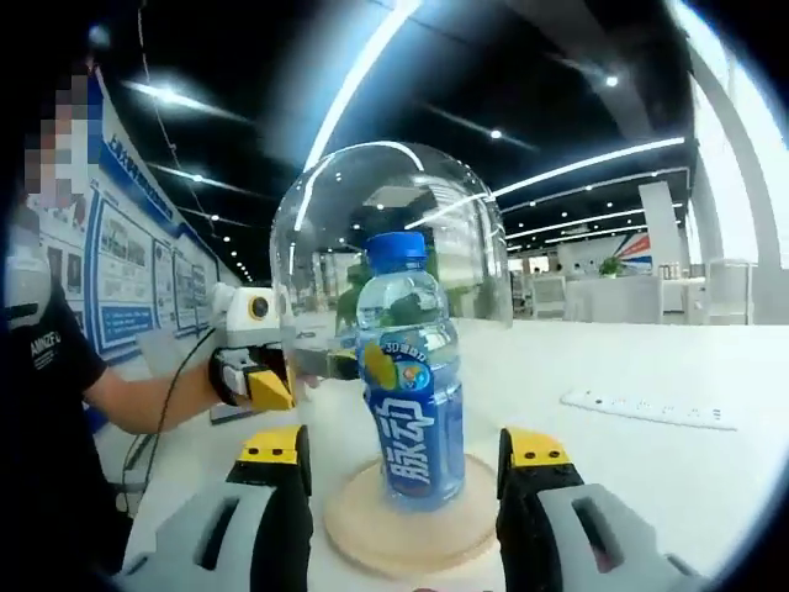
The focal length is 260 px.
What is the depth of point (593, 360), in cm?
43.9
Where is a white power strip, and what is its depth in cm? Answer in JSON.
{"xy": [612, 403], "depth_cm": 26.0}
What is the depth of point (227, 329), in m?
0.220
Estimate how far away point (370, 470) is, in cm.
21.7
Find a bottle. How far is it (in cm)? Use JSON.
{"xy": [417, 474], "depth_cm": 15.2}
